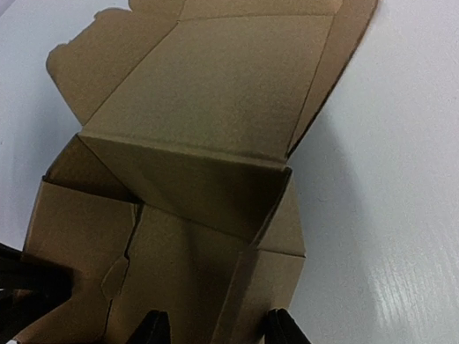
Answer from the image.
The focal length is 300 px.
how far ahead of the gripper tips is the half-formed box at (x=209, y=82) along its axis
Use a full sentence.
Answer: Projected onto the approach axis, the distance from the fingertips to the half-formed box at (x=209, y=82) comes to 6.4 centimetres.
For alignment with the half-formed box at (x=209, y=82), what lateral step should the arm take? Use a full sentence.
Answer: Measured left/right from the fingertips, the half-formed box at (x=209, y=82) sits 0.3 centimetres to the left.
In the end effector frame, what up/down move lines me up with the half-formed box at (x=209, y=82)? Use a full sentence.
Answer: Relative to where the jaws point in the wrist view, the half-formed box at (x=209, y=82) is 6.7 centimetres up.
